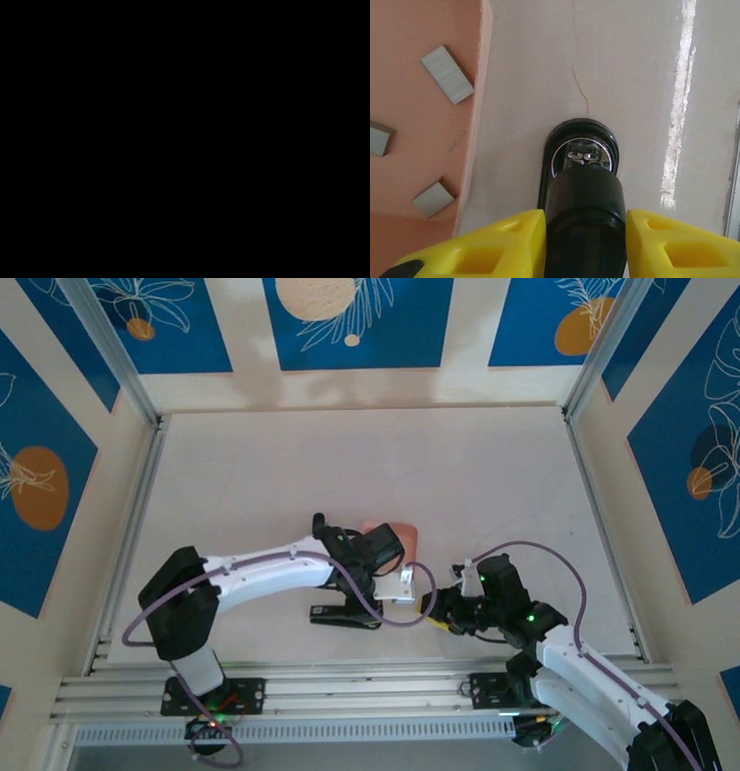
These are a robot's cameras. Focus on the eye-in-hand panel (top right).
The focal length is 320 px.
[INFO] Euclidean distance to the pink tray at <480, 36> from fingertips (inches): 3.6
